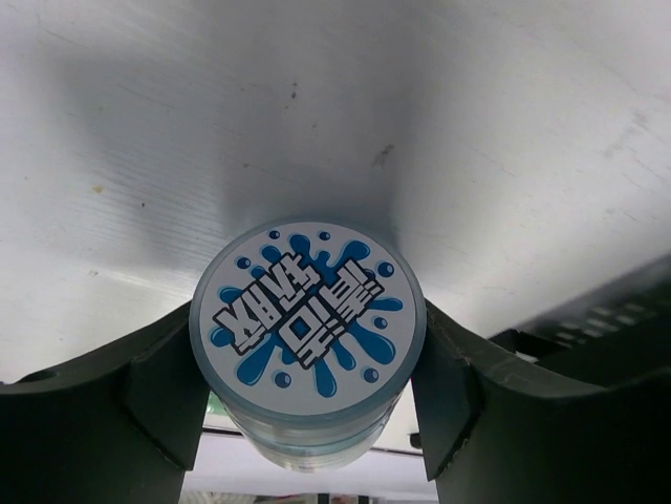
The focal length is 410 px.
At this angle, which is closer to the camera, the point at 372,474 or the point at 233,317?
the point at 233,317

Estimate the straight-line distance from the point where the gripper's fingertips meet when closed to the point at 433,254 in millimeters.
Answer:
48

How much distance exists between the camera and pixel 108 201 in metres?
0.129

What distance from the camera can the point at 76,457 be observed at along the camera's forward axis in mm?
64

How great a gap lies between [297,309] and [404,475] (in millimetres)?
611

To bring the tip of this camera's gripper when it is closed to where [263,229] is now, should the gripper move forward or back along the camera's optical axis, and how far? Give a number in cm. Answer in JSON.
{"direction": "back", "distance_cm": 2.8}

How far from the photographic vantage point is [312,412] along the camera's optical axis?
97 millimetres

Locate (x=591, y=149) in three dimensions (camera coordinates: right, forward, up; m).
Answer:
(0.072, 0.111, 0.029)

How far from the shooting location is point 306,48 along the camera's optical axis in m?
0.089

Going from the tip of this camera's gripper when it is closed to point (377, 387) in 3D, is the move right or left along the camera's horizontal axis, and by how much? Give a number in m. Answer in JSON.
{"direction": "right", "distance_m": 0.018}

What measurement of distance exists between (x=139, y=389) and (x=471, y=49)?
0.101 metres

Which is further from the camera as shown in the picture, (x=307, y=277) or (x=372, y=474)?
(x=372, y=474)

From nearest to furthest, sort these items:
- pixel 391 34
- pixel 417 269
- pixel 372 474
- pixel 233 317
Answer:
pixel 391 34 < pixel 233 317 < pixel 417 269 < pixel 372 474

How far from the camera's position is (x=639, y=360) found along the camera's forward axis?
0.148 m

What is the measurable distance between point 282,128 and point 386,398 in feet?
0.239

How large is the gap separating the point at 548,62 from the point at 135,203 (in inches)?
4.73

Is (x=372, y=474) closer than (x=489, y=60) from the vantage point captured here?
No

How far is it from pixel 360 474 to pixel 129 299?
0.547 m

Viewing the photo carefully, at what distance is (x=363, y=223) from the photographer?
0.137 meters

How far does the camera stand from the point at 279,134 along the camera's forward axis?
0.355 ft

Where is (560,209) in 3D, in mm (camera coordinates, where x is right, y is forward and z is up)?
(75, 131, 15)

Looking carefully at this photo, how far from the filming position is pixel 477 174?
0.391 feet

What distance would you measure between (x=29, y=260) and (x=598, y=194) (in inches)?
7.96

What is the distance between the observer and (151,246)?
0.149 m

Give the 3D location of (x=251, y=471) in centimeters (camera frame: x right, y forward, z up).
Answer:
(-11.5, 61.3, -32.3)

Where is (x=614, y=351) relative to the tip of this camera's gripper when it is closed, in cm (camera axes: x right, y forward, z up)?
(11.6, 0.7, -2.0)

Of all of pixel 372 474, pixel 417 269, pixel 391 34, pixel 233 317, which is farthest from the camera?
pixel 372 474
